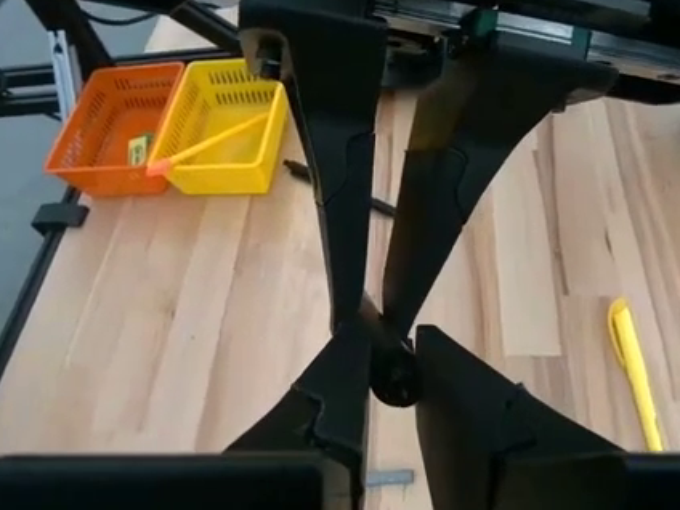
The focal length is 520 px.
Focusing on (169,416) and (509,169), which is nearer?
(169,416)

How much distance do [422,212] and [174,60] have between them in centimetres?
58.0

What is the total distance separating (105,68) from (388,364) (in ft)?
1.97

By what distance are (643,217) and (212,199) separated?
39.8 centimetres

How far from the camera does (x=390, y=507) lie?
0.35 m

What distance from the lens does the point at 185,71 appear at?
558 millimetres

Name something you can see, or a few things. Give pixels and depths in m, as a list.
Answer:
- bright yellow pen (634, 371): 0.362 m

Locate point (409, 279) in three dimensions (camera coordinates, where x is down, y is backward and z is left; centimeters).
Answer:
(0.6, -12.8, -1.7)

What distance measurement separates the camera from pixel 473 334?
0.41 m

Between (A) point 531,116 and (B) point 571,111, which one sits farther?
(B) point 571,111

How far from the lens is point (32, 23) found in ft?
7.93

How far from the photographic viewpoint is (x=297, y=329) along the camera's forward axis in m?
0.43

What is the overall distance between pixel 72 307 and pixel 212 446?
204 mm

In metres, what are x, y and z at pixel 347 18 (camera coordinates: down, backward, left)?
(-0.046, -0.100, -0.001)

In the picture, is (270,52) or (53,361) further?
(53,361)

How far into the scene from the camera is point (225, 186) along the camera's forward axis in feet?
1.66

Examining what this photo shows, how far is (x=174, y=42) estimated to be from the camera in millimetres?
681

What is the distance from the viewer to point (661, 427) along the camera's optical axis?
346 mm
